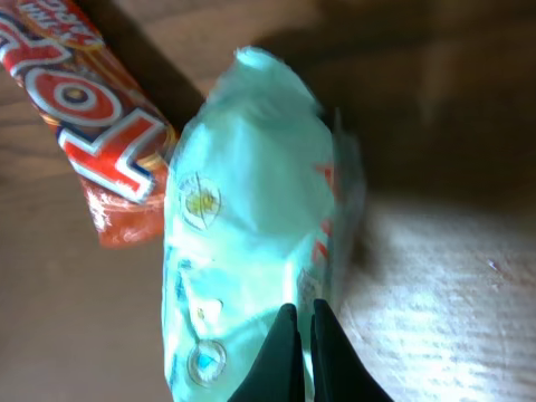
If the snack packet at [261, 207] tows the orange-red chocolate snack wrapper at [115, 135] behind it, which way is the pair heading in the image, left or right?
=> right
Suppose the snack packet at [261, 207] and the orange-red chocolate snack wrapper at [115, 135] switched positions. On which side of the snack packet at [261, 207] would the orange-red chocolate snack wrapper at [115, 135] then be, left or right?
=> right
